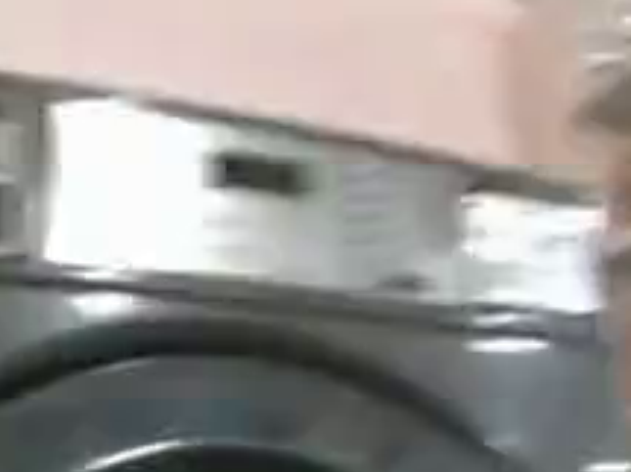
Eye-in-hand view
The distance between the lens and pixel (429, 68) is 1.837 m.
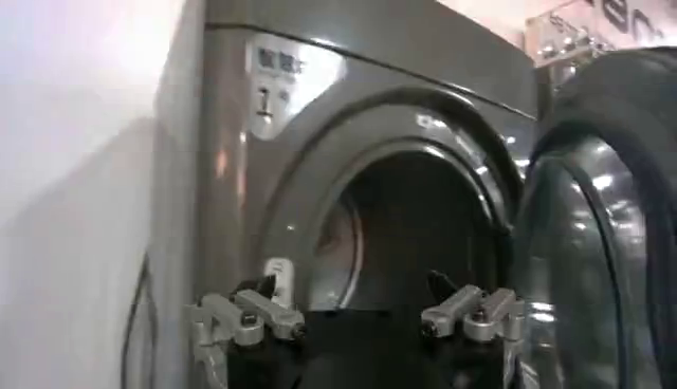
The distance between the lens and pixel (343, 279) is 1.205 m.
